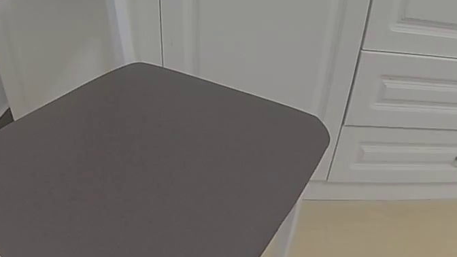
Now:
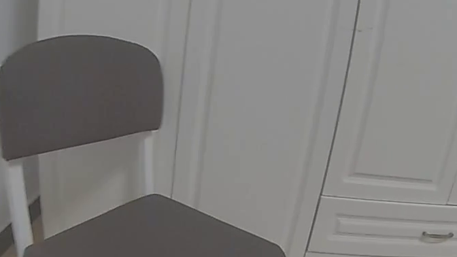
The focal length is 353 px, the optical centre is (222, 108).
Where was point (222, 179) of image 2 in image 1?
[229, 35]
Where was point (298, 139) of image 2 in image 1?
out of view
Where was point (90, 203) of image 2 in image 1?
[64, 90]
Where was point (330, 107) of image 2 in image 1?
out of view
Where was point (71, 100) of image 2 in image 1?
out of view
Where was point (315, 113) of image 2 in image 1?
out of view
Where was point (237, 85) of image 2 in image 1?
out of view
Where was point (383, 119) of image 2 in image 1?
out of view
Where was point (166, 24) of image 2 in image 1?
out of view
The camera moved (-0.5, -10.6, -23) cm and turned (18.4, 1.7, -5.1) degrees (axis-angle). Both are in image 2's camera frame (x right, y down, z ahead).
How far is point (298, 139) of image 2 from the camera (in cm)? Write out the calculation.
Match in image 1: out of view, so can't triangulate
Depth ≈ 88.6 cm
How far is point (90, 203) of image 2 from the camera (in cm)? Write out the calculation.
Match in image 1: (64, 90)
Lens distortion: too large to triangulate
Depth ≈ 95.3 cm
